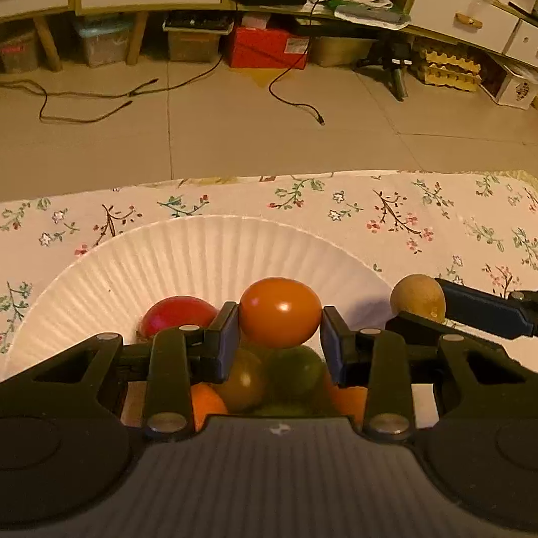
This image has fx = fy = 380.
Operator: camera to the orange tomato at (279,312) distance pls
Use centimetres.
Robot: Around 13.6 cm.
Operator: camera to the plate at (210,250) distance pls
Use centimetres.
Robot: Around 19.4 cm.
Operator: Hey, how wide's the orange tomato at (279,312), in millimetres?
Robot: I'd say 31 mm.
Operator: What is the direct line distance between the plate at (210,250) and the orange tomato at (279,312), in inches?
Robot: The distance is about 2.8 in.
